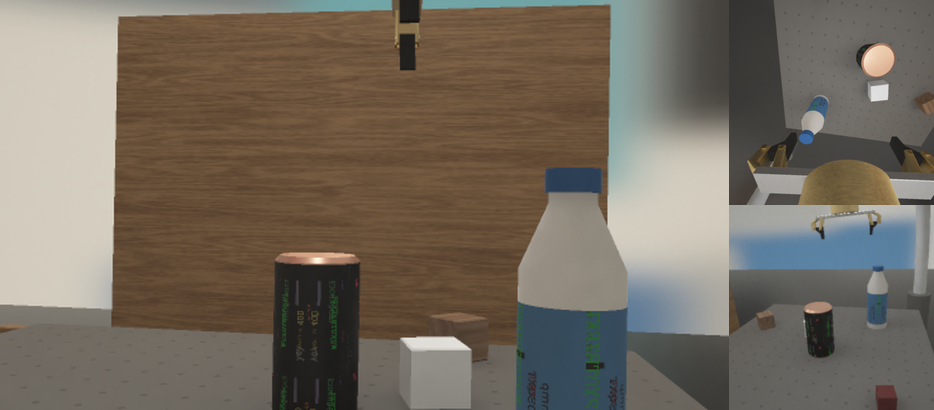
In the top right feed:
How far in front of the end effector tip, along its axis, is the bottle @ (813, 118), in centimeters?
13.4 centimeters.
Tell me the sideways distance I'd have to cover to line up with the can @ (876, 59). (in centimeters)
From here, 6.7 centimeters to the right.
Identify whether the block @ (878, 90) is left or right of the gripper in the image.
Right, I think.
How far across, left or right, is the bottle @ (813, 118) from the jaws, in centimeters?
About 6.5 centimeters to the left.
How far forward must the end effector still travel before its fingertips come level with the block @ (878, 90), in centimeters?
21.3 centimeters more.
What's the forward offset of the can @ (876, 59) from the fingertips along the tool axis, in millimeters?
Roughly 139 millimeters.
